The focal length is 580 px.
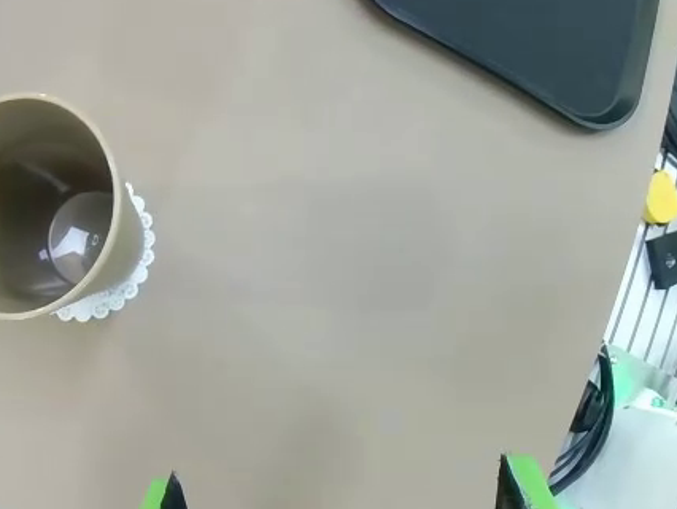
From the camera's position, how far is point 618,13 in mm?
454

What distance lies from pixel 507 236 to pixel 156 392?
0.864 feet

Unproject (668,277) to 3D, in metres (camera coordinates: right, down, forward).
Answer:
(0.388, 0.022, 0.605)

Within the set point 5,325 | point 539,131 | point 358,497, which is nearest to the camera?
point 5,325

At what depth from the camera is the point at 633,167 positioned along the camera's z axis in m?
0.44

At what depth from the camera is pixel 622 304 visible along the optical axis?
598 mm

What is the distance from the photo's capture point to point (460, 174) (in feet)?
1.31

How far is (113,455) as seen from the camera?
324 mm

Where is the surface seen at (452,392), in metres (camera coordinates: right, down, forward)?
(0.079, 0.094, 0.385)

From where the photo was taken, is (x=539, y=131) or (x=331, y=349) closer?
(x=331, y=349)

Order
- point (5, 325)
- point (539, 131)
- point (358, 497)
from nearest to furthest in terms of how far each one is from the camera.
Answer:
point (5, 325) → point (358, 497) → point (539, 131)

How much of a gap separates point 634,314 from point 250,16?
0.52m

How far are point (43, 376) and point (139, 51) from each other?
0.21 metres

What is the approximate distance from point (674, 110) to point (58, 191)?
680 millimetres

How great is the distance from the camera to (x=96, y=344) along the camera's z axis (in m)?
0.33

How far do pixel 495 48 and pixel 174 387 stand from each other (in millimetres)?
332

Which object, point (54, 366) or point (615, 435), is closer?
point (54, 366)

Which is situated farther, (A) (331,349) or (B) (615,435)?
(B) (615,435)

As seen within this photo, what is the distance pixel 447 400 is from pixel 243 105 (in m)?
0.24

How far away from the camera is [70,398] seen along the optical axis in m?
0.32

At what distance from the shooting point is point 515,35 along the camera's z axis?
1.375ft

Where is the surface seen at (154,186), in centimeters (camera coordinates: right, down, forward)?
(-11.4, -4.3, 34.5)

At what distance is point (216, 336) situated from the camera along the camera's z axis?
0.35m
